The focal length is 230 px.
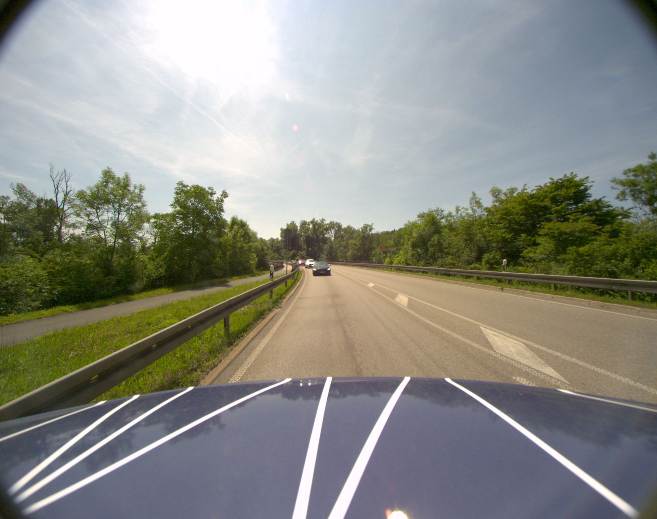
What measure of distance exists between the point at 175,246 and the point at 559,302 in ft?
67.1

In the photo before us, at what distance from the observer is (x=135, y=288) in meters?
11.7

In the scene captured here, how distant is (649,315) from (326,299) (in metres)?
8.92

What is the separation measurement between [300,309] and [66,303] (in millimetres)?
9212

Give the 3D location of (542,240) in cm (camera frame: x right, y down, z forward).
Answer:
(1113, -111, 1206)

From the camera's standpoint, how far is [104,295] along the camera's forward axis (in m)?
10.2

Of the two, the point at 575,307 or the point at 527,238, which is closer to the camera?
the point at 575,307

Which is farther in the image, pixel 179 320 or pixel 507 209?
pixel 507 209

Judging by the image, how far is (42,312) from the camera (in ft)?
27.7

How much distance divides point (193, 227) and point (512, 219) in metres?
23.1

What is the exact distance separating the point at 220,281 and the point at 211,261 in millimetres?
2398

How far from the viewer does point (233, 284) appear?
15884 mm

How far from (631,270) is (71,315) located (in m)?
19.5

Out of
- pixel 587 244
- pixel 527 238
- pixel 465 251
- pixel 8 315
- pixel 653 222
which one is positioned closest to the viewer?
pixel 8 315

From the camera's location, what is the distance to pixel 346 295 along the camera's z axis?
426 inches

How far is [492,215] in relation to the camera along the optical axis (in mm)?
18192

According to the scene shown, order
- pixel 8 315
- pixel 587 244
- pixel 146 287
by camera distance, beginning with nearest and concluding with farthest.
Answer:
1. pixel 8 315
2. pixel 587 244
3. pixel 146 287

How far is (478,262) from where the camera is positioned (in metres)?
15.8

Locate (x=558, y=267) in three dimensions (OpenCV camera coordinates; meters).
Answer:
(10.73, 0.28, 10.84)

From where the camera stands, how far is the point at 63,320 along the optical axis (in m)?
7.39

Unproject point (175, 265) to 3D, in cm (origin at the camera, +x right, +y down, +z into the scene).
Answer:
(-1069, 22, 1597)

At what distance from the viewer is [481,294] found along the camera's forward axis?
32.0 feet
